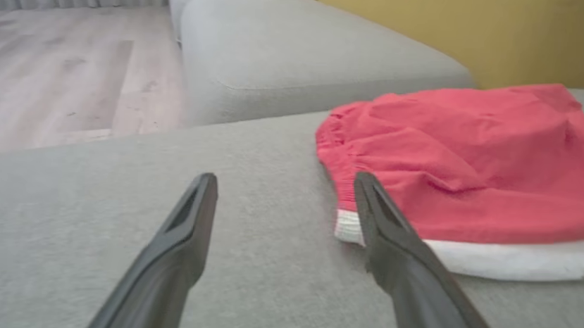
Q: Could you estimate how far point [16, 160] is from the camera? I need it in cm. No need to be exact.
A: Roughly 28 cm.
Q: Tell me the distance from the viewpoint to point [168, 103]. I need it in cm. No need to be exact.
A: Close to 129 cm.
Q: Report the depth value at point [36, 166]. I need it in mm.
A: The camera is 273 mm from point [36, 166].
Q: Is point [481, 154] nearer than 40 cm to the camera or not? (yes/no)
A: yes
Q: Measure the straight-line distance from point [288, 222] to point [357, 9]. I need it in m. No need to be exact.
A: About 1.18 m, straight-line.
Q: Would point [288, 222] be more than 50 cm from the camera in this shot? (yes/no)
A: no
